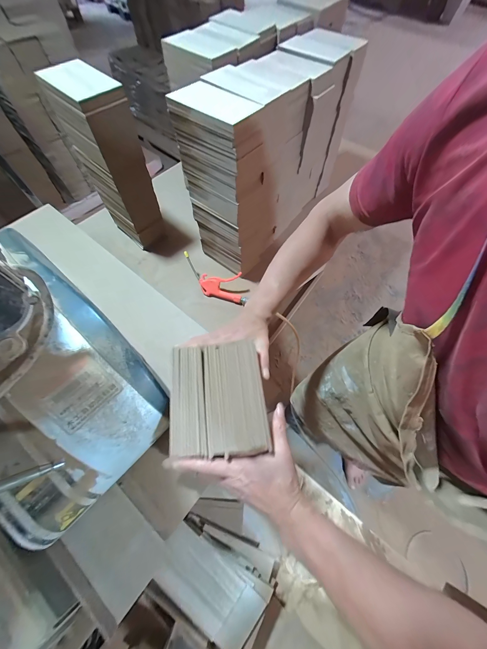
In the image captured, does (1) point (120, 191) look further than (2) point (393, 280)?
No

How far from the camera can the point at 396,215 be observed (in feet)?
1.00

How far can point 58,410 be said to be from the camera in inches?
11.72

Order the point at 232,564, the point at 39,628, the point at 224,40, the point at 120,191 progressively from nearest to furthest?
the point at 39,628 < the point at 232,564 < the point at 120,191 < the point at 224,40

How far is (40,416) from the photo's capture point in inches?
11.47

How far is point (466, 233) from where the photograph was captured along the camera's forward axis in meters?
0.18

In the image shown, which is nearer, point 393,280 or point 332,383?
point 332,383

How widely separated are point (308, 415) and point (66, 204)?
7.026 ft

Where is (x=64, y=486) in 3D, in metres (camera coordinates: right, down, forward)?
(-0.237, 0.215, 0.317)

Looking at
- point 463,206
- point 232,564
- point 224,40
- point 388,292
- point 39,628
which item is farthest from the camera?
point 388,292

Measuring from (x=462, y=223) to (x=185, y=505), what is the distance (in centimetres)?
48.9

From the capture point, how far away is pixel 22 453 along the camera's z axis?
0.32m

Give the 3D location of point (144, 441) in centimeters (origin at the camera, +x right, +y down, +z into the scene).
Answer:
(-14.8, 17.4, 35.6)

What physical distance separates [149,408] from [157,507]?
170mm

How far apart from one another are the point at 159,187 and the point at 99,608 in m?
1.23

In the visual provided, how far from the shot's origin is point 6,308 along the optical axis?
0.20 meters

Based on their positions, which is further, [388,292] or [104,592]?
[388,292]

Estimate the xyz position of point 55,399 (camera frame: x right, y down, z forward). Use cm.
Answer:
(-23.4, 9.3, 29.9)

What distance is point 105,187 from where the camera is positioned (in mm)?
653

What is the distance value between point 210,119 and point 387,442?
704 mm

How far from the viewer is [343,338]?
1.47 metres

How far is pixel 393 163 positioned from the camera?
254 millimetres

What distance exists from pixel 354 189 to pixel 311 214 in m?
0.11
